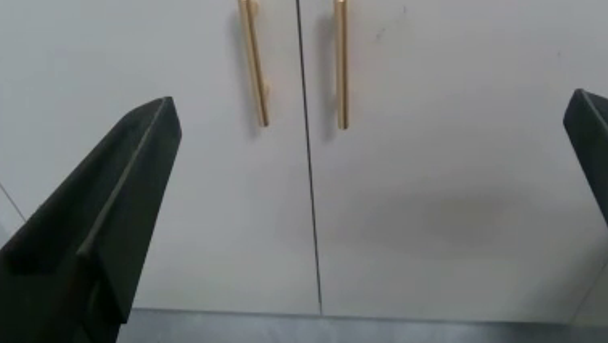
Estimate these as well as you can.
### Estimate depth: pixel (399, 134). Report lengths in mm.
Approx. 550 millimetres

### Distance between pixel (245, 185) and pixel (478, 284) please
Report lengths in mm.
Approx. 391 millimetres

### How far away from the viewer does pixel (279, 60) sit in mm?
Approx. 487 millimetres

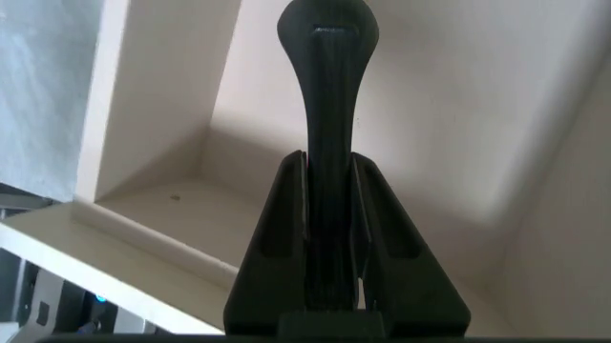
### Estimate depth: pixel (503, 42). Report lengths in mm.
Approx. 280 millimetres

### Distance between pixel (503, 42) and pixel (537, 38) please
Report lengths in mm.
Approx. 27 millimetres

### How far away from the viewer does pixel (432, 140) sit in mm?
Approx. 311 millimetres

